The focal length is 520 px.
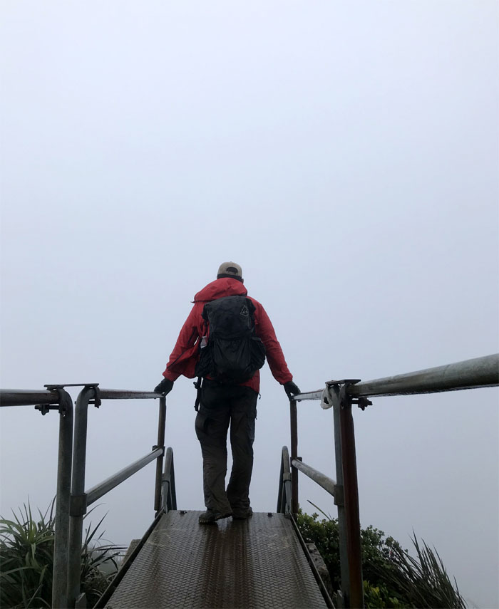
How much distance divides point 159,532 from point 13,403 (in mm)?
2199

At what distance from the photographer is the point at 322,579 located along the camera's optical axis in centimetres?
264

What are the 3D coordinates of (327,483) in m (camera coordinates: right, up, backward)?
(0.34, -0.79, -2.29)

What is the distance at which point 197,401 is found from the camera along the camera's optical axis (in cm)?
368

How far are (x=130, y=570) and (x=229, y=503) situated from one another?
3.66 ft

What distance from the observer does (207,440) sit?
367 centimetres

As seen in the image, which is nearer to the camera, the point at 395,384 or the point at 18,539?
the point at 395,384

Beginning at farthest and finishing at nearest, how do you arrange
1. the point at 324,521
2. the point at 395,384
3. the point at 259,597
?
the point at 324,521 → the point at 259,597 → the point at 395,384

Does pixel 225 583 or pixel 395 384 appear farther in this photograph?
pixel 225 583

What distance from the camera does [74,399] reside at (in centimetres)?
203

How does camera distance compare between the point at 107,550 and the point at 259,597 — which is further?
the point at 107,550

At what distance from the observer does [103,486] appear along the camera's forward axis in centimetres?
220

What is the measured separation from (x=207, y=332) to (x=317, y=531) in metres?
1.77

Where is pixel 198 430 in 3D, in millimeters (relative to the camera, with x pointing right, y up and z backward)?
(-365, -903, -3729)

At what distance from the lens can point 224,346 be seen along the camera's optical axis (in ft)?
11.2

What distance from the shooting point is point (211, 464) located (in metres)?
3.62

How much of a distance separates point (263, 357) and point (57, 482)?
192cm

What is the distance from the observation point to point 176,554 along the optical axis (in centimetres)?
284

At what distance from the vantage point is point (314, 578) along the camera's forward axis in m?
2.49

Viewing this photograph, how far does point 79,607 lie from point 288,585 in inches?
38.2

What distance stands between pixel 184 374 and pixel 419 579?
2.13 metres

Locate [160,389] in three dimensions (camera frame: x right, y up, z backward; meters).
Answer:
(-0.66, -0.63, -3.86)

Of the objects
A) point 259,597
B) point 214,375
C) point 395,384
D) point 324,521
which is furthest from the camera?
point 324,521
